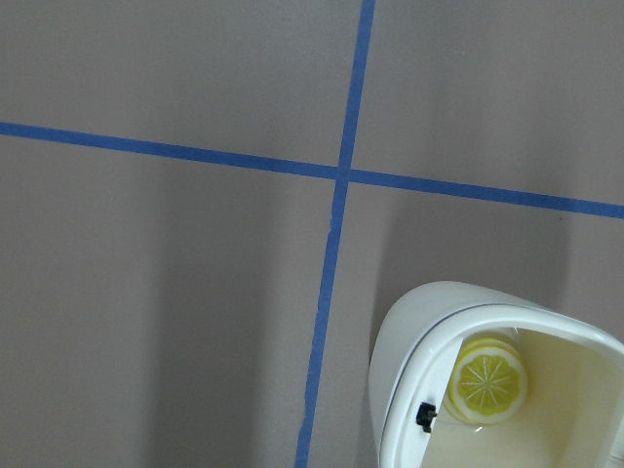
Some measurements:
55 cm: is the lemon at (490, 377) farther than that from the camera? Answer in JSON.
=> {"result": false}
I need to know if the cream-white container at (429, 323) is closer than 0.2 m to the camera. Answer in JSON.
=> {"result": false}
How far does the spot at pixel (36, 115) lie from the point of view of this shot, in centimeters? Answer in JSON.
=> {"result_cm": 35.8}
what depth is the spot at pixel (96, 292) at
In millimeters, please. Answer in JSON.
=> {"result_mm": 362}
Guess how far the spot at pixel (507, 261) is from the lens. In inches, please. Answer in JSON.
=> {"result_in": 13.9}
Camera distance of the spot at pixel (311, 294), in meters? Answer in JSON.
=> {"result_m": 0.357}
